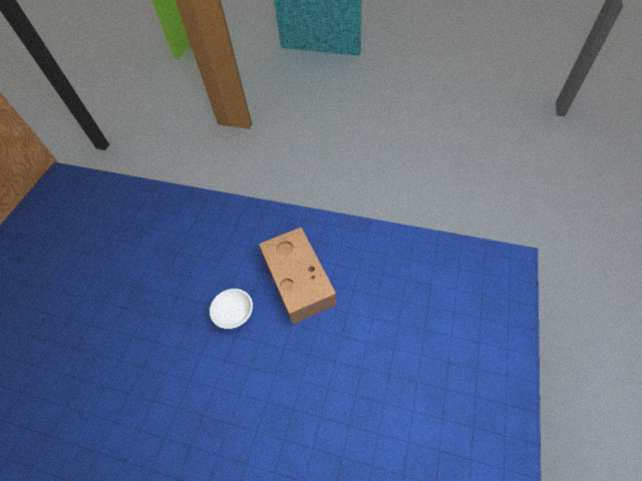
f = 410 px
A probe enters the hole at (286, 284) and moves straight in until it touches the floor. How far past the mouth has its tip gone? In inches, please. 0.5 inches
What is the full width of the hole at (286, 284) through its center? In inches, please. 1.2 inches
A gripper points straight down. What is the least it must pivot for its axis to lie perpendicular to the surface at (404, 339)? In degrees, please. 0°
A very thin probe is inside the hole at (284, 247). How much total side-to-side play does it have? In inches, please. 1.6 inches
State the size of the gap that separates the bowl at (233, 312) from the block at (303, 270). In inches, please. 2.5 inches
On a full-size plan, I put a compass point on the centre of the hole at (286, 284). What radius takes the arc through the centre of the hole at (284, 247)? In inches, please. 3.8 inches
